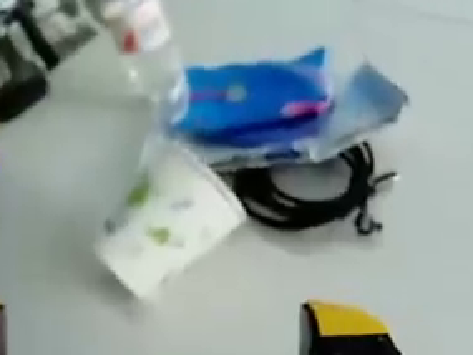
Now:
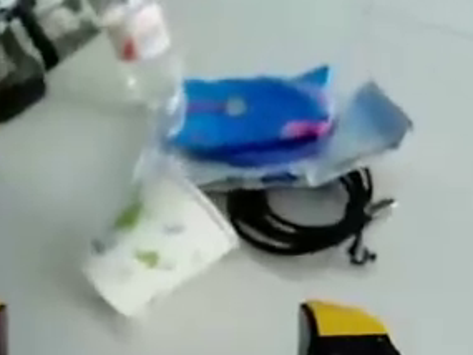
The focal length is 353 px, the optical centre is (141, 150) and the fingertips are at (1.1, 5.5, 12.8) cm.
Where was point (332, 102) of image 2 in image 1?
[330, 83]
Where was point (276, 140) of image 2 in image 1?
[277, 119]
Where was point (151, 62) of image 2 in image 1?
[152, 54]
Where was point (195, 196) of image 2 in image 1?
[203, 173]
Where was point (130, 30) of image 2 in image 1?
[131, 23]
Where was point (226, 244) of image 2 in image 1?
[234, 219]
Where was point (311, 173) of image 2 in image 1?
[313, 149]
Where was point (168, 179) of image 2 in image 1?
[175, 159]
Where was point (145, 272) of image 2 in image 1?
[156, 249]
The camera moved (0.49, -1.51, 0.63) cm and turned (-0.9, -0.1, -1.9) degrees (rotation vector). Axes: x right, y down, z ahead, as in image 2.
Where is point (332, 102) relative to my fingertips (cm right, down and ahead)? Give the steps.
Match in image 1: (330, 83)
Lens distortion: too large to triangulate
Depth by eye ≈ 23.2 cm
Right of the camera ≈ 14.1 cm
Down from the camera ≈ -3.5 cm
Offset = (right, down, depth) - fingertips = (14.1, -3.5, 23.2) - (1.1, 5.5, 12.8) = (13.0, -9.0, 10.4) cm
Is that point where the fingertips would close? no
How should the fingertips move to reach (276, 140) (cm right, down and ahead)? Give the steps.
Match in image 1: (277, 119)
Lens distortion: small
Without the rotation = (277, 119) rotated by (0.9, 0.1, 1.9) degrees = (279, 118)
Shift in y = 118 - 140 = -22 px
Pixels from centre = 118 - 150 = -32 px
Depth = (focal length × move down - pixels from centre × move ahead) / shift = (353 × (-1.51) - (-32) × 0.63) / (-22) = (-533.03 - (-20.16)) / (-22) = -512.87 / (-22) = 23.3 cm
Right of the camera ≈ 9.4 cm
Down from the camera ≈ -0.7 cm
Offset = (right, down, depth) - fingertips = (9.4, -0.7, 23.3) - (1.1, 5.5, 12.8) = (8.3, -6.2, 10.5) cm
Is that point where the fingertips would close? no
